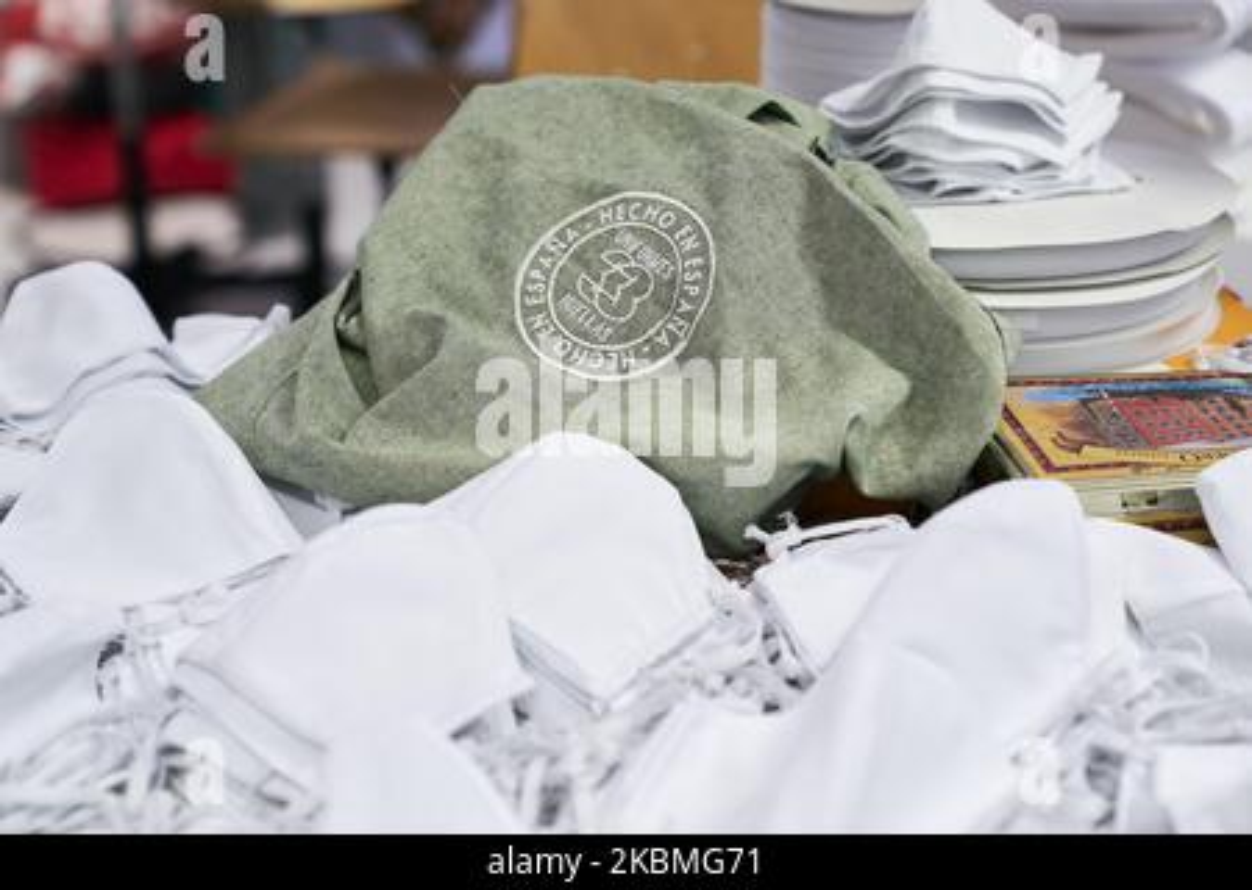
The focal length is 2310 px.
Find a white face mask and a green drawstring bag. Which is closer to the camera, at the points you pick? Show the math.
White face mask: at (897, 691), depth ≈ 86.4 cm
Green drawstring bag: at (630, 312), depth ≈ 108.1 cm
Depths: 86.4 < 108.1
Closer to the camera: white face mask
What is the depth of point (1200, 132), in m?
1.341
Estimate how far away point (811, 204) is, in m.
1.075
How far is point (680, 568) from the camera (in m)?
0.964
